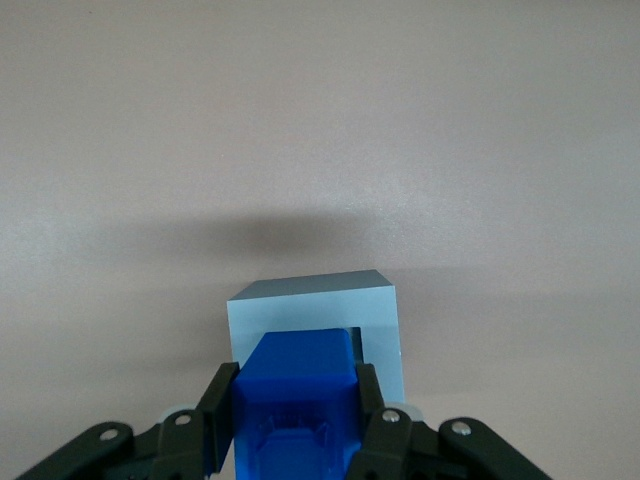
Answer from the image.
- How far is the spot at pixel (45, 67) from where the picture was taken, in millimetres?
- 280 millimetres
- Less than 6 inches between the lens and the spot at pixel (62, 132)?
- no
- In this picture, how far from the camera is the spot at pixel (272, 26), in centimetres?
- 28.0 centimetres
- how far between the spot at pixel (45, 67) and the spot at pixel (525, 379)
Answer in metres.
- 0.420 metres
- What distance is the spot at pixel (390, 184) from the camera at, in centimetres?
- 28.0 centimetres
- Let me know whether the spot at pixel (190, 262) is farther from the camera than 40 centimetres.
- no
